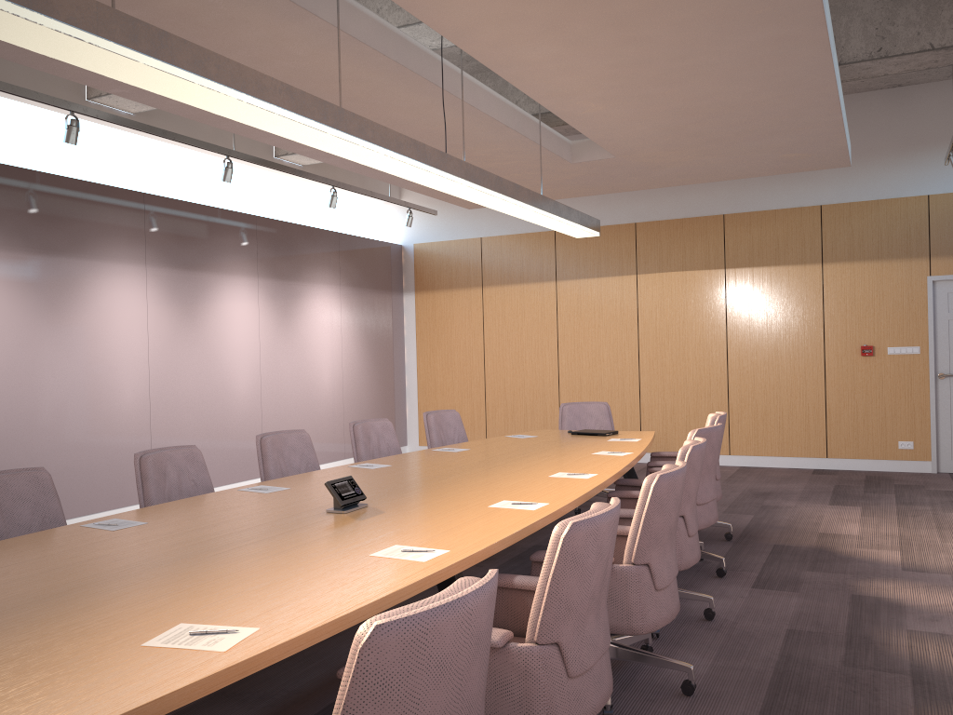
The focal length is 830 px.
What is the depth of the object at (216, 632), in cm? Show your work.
Opposite edges: (188, 633), (238, 631)
Physical span ~ 12.6 cm
Span in pixels = sqrt((238 - 188)**2 + (633 - 631)**2) = 50 px
Distance from the camera = focal length * physical span / span in pixels = 830 * 12.6 / 50 = 209.2 cm
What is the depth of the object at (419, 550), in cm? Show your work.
Opposite edges: (401, 550), (434, 550)
Physical span ~ 11.7 cm
Span in pixels = 434 - 401 = 33 px
Distance from the camera = focal length * physical span / span in pixels = 830 * 11.7 / 33 = 294.3 cm
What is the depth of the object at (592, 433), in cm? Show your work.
Opposite edges: (567, 431), (618, 433)
Physical span ~ 41.4 cm
Span in pixels = sqrt((618 - 567)**2 + (433 - 431)**2) = 51 px
Distance from the camera = focal length * physical span / span in pixels = 830 * 41.4 / 51 = 673.8 cm
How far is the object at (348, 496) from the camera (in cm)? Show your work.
Opposite edges: (325, 482), (366, 506)
Physical span ~ 21.7 cm
Span in pixels = sqrt((366 - 325)**2 + (506 - 482)**2) = 48 px
Distance from the camera = focal length * physical span / span in pixels = 830 * 21.7 / 48 = 375.2 cm
